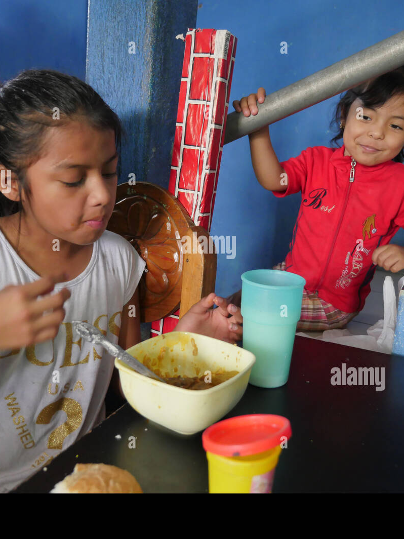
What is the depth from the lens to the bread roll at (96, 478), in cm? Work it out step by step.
Edges: (50, 491), (142, 491)
Physical size across the view ≈ 9.8 cm
Size in the image = 142 − 50 = 92 px
Focal length ≈ 460 px
Depth = focal length × physical size / size in the image = 460 × 9.8 / 92 = 49.0 cm
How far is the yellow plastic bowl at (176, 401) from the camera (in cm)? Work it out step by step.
Edges: (114, 361), (255, 361)
Physical size across the view ≈ 19.1 cm
Size in the image = 255 − 114 = 141 px
Depth = focal length × physical size / size in the image = 460 × 19.1 / 141 = 62.3 cm
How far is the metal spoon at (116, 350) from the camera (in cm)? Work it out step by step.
Edges: (72, 323), (165, 382)
Physical size across the view ≈ 16.6 cm
Size in the image = √((165 − 72)² + (382 − 323)²) = 110 px
Depth = focal length × physical size / size in the image = 460 × 16.6 / 110 = 69.4 cm
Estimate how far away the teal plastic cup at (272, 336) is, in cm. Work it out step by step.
Edges: (273, 270), (270, 388)
Physical size across the view ≈ 20.4 cm
Size in the image = √((273 − 270)² + (388 − 270)²) = 118 px
Depth = focal length × physical size / size in the image = 460 × 20.4 / 118 = 79.5 cm
